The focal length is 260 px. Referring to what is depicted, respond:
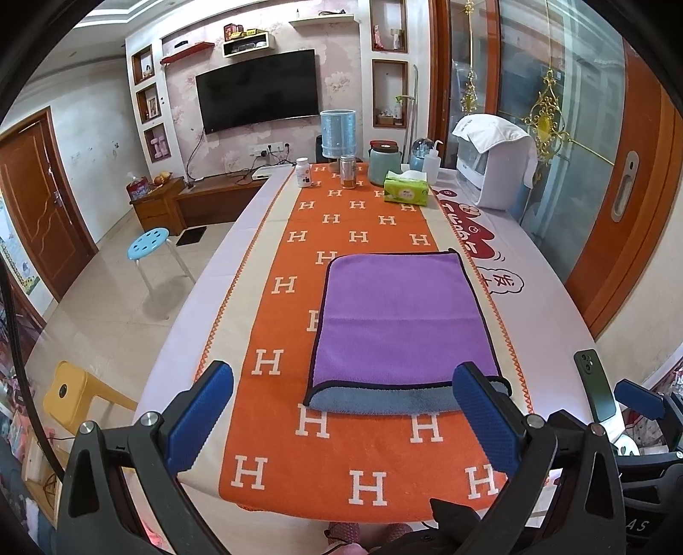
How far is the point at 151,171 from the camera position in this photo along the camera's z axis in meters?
2.085

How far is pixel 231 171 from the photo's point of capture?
89.77 inches

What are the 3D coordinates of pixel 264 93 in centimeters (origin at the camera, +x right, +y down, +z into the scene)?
(-64.8, -166.9, 171.2)

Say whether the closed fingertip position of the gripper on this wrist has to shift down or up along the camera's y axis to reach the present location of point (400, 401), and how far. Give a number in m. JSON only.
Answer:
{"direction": "down", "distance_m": 0.114}

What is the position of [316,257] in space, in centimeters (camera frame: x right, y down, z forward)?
(-5.1, -7.0, 57.3)

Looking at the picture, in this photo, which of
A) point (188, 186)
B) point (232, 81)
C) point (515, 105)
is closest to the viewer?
point (515, 105)

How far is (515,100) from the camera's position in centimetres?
57.6

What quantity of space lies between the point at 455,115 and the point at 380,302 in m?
1.439

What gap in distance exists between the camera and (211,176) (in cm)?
229.4

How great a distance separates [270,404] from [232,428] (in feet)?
0.219

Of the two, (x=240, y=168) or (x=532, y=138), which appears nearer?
(x=532, y=138)

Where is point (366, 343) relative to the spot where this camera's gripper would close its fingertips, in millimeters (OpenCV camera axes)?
(41, 50, 272)

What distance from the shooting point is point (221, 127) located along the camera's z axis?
75.17 inches

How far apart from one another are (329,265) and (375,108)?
77.46 inches

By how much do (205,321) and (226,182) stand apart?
6.831 feet

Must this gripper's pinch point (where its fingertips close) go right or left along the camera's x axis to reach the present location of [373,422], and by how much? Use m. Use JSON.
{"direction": "right", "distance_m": 0.044}

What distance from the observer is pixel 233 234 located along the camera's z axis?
67.2cm

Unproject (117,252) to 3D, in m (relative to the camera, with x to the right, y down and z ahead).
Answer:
(-2.501, -0.421, 2.135)

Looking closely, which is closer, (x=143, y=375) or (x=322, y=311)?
(x=322, y=311)

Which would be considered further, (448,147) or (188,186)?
(188,186)

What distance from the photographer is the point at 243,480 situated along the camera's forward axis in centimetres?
25.4

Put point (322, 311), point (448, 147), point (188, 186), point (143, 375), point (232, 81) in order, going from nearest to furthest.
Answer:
point (322, 311) < point (143, 375) < point (448, 147) < point (232, 81) < point (188, 186)

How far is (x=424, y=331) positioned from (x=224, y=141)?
2541 mm

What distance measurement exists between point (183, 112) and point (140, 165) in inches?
40.44

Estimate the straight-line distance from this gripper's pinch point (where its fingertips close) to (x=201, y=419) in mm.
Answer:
74

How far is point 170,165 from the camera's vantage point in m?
2.078

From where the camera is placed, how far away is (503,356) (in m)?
0.368
